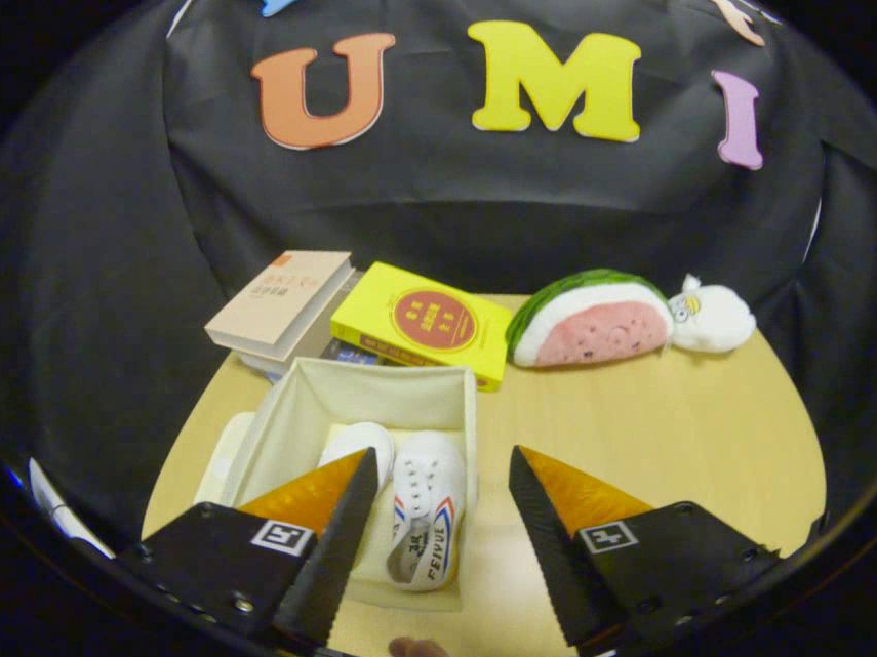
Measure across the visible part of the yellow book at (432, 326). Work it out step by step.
Real span ≈ 21.1 cm
Endpoints: (347, 297), (506, 352)
Span in pixels = sqrt((506 - 347)^2 + (352 - 297)^2) = 168 px
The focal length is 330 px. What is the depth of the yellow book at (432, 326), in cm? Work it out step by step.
Depth = focal length * real span / span in pixels = 330 * 21.1 / 168 = 41.4 cm
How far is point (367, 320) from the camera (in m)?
0.37
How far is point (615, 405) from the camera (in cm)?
35.6
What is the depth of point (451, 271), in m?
0.67
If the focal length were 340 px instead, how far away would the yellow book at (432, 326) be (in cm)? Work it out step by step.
Depth = focal length * real span / span in pixels = 340 * 21.1 / 168 = 42.7 cm
